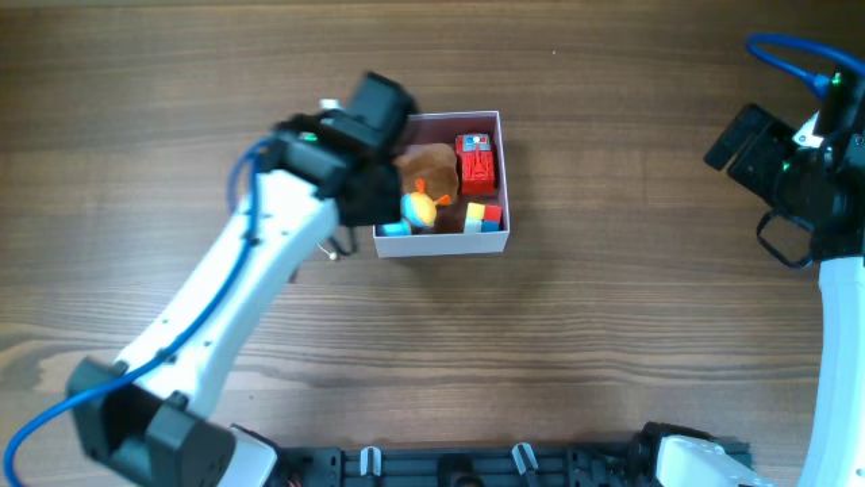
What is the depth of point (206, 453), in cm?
42.5
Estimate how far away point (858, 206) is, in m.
0.40
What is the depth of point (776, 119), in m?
0.56
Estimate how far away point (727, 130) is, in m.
0.59
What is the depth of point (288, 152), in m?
0.48
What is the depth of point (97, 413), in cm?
40.2
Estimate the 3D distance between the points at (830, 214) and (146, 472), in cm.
50.4
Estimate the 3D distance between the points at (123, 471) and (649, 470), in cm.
54.0
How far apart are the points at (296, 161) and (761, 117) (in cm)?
43.1
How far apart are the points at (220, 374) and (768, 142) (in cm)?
50.9
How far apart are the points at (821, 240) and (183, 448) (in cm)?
45.3
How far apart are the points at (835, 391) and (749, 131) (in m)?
0.27
